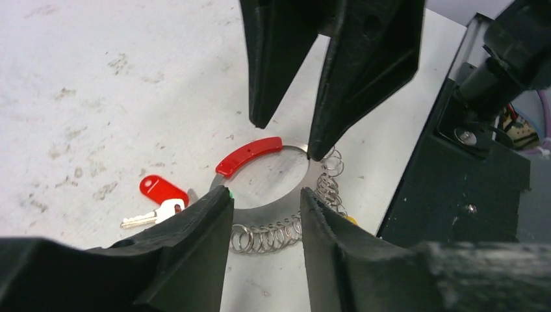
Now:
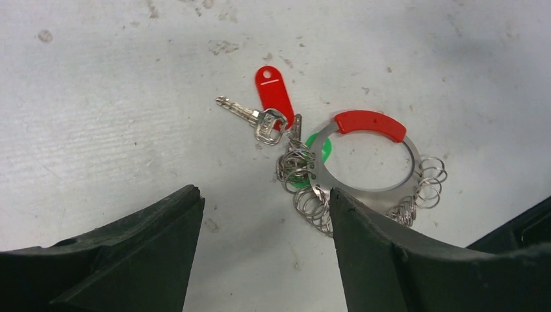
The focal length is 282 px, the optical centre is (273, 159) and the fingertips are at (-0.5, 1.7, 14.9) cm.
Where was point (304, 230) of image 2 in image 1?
[252, 262]
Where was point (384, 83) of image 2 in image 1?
[241, 123]
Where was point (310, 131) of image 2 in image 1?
[207, 193]
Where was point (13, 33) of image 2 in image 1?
out of view
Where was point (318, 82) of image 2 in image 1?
[190, 159]
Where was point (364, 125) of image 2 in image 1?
[243, 159]
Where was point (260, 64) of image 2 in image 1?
[139, 180]
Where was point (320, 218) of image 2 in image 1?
[259, 245]
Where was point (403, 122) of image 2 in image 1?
[274, 134]
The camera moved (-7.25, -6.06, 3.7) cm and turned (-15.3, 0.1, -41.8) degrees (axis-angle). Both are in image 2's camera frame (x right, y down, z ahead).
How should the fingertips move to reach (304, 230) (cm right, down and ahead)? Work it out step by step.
Match in image 1: (252, 262)
Lens distortion: small
Without the rotation = (252, 262) rotated by (15.3, -0.1, 41.8) degrees = (218, 151)
Parallax in x = 218 - 304 = -86 px
Pixels from centre = 218 - 273 = -55 px
Depth = (focal length * move right - pixels from centre * move ahead) / parallax = (282 * (-7.25) - (-55) * 3.7) / (-86) = (-2044.5 - (-203.5)) / (-86) = -1841 / (-86) = 21.4 cm
Right of the camera = (x - centre x) * depth / focal length = (304 - 273) * 21.4 / 282 = 2.4 cm
Down from the camera = (y - centre y) * depth / focal length = (230 - 159) * 21.4 / 282 = 5.4 cm
Offset = (right, down, depth) - fingertips = (2.4, 5.4, 21.4) - (-0.5, 1.7, 14.9) = (2.9, 3.7, 6.5) cm
Between the fingers? no
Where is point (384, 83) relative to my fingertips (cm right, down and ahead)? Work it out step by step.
Match in image 1: (241, 123)
Lens distortion: small
Without the rotation = (241, 123) rotated by (15.3, -0.1, 41.8) degrees = (301, 35)
Parallax in x = 301 - 384 = -83 px
Pixels from centre = 301 - 273 = 28 px
Depth = (focal length * move right - pixels from centre * move ahead) / parallax = (282 * (-7.25) - 28 * 3.7) / (-83) = (-2044.5 - 103.6) / (-83) = -2148.1 / (-83) = 25.9 cm
Right of the camera = (x - centre x) * depth / focal length = (384 - 273) * 25.9 / 282 = 10.2 cm
Down from the camera = (y - centre y) * depth / focal length = (83 - 159) * 25.9 / 282 = -7.0 cm
Offset = (right, down, depth) - fingertips = (10.2, -7.0, 25.9) - (-0.5, 1.7, 14.9) = (10.7, -8.7, 11.0) cm
Between the fingers? no
